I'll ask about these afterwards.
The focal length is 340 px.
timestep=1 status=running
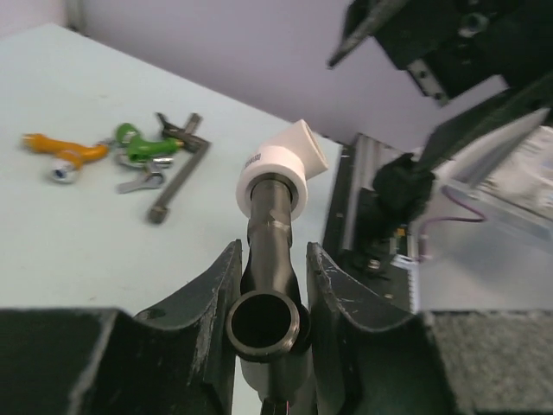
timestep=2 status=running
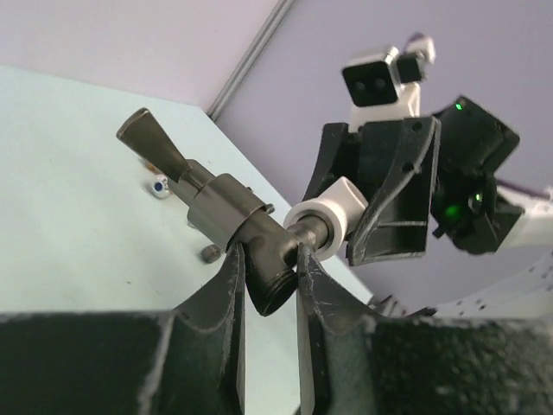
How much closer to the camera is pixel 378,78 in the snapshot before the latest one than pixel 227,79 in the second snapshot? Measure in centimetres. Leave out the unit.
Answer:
24.7
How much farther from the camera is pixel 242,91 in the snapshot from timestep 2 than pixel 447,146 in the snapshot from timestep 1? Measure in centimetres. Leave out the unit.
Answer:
77.6
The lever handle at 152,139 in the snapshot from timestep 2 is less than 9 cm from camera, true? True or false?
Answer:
false
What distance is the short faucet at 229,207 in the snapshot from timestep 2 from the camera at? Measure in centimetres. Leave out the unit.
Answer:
14.7
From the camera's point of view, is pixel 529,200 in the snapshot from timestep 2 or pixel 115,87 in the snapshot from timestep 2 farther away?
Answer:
pixel 115,87 in the snapshot from timestep 2
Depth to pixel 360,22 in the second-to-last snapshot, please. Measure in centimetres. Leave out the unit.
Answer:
22.1
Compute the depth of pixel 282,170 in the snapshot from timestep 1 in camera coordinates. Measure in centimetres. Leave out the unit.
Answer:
17.1
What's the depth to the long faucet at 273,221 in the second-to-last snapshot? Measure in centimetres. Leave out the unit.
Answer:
13.9
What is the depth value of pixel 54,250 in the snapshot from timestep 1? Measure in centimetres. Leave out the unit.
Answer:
40.3
